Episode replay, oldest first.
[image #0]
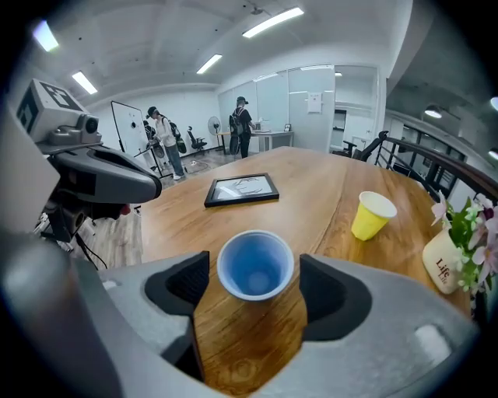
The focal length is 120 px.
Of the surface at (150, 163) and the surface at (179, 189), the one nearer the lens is the surface at (179, 189).
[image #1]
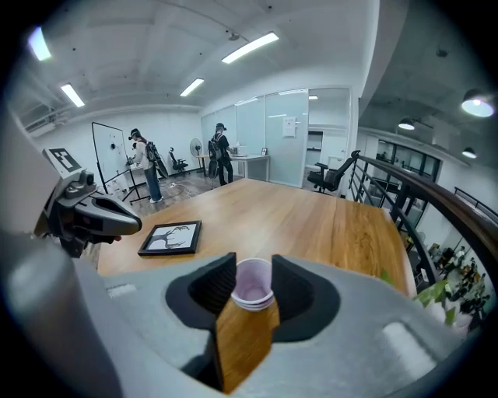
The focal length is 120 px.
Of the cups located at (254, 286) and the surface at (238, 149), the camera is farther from the surface at (238, 149).
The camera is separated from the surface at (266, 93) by 2.54 m.
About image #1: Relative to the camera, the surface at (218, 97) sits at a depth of 3.54 m.
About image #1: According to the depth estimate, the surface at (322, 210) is 0.49 m from the camera.
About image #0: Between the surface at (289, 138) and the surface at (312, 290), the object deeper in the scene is the surface at (289, 138).
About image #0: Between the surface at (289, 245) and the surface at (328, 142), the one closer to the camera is the surface at (289, 245).
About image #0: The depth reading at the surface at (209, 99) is 4.13 m.
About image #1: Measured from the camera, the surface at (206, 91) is 3.69 m away.
